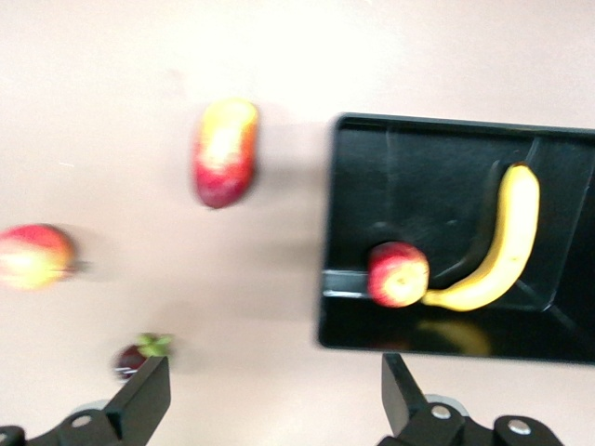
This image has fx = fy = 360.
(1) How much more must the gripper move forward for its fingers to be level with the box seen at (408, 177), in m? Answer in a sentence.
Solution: To be level with the box seen at (408, 177), the gripper must still advance 0.265 metres.
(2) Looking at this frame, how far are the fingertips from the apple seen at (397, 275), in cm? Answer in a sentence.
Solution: The gap from the gripper tips to the apple seen at (397, 275) is around 26.3 centimetres.
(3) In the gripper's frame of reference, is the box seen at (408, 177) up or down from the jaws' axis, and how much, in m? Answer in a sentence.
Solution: The TCP, moving up or down in the gripper frame to center on the box seen at (408, 177), needs to go 0.097 metres up.
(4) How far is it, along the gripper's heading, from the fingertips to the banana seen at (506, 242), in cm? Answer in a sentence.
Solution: Along the tool axis, the banana seen at (506, 242) sits beyond the tool tip by 24.5 centimetres.
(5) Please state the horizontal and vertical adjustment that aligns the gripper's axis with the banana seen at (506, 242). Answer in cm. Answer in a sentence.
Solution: To center the banana seen at (506, 242) on the tool axis, the gripper moves 24.3 centimetres right and 2.4 centimetres up.
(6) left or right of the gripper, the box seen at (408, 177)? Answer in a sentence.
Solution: To bring the tool in line with the box seen at (408, 177), nudge it right.
